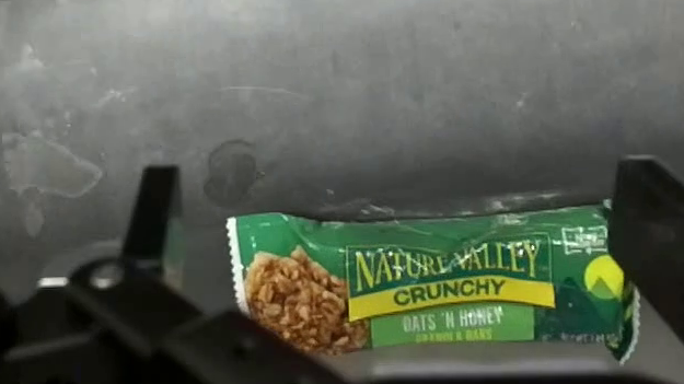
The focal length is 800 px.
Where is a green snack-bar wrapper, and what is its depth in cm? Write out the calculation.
Position in the image: (352, 287)
Opposite edges: (432, 219), (432, 341)
Size in pixels = 341 − 219 = 122 px
Physical size ≈ 4.0 cm
Distance = focal length × physical size ÷ size in pixels = 800 × 4.0 ÷ 122 = 26.2 cm
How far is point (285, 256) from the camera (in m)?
0.268
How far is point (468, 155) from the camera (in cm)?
27.4
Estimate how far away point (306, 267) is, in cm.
26.5
